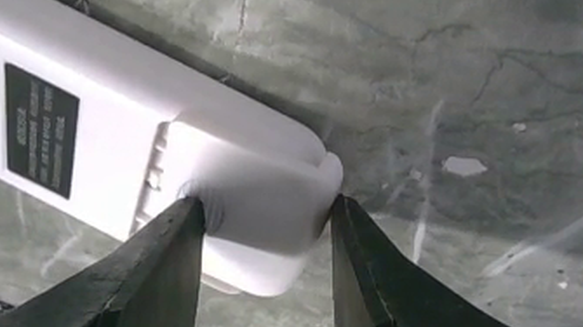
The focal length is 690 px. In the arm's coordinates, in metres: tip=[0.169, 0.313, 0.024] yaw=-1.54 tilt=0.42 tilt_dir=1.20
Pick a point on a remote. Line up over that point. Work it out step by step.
Remote: at (14, 77)
Where the gripper would land: (263, 210)
Gap right in the image ≈ -0.051 m
Gap up in the image ≈ 0.028 m
Image right, in the arm's axes = (cos(yaw), sin(yaw)) = (cos(-1.54), sin(-1.54)) = (0.031, -1.000)
Image up, in the arm's axes = (-sin(yaw), cos(yaw)) = (1.000, 0.031)
Move = gap right × image right + gap up × image up = -0.051 × (0.031, -1.000) + 0.028 × (1.000, 0.031) = (0.026, 0.052) m
Target = tip + move = (0.169, 0.313) + (0.026, 0.052) = (0.195, 0.365) m
Length of the move = √(0.026² + 0.052²) = 0.058 m
Lined up already (within 0.02 m)? 0.058 ≥ 0.02, so no
